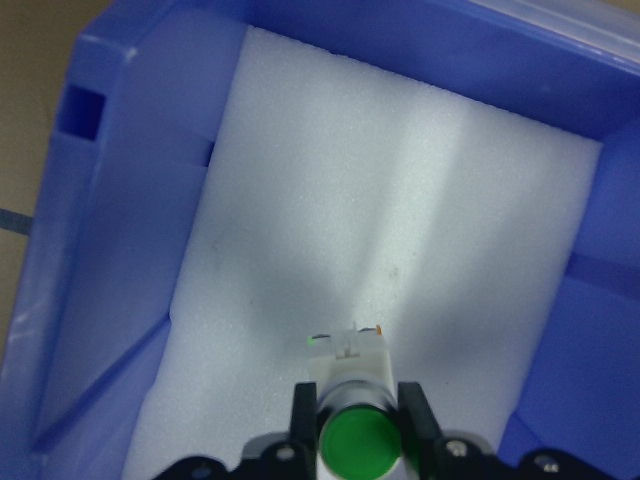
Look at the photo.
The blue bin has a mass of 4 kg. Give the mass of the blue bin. 4 kg
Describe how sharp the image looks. Slightly soft and grainy
Check the photo: how much farther is the spot at <252, 77> than the spot at <504, 25>? Reply in plain English. With the spot at <504, 25> set to zero depth, the spot at <252, 77> sits at 0.049 m.
checking depth order, the single blue bin seen at <121, 249> or the spot at <470, 152> nearer the camera? Reply in plain English. Comparing how far the single blue bin seen at <121, 249> and the spot at <470, 152> are from the camera, the nearer is the single blue bin seen at <121, 249>.
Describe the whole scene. A camera looks down into a blue plastic bin lined with a white foam-like sheet. At the bottom edge, black gripper parts surround a cylindrical item with a round green end, and a small white piece sits just beyond it. A brownish surface is visible outside the bin.
Determine whether the spot at <580, 301> is located at a distance greater than 0.09 m from the camera. Yes
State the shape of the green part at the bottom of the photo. The green part is round, like a disc.
what is distance of the spot at <28, 302> to the camera
Reply in plain English. The range from the camera to the spot at <28, 302> is 0.108 m.
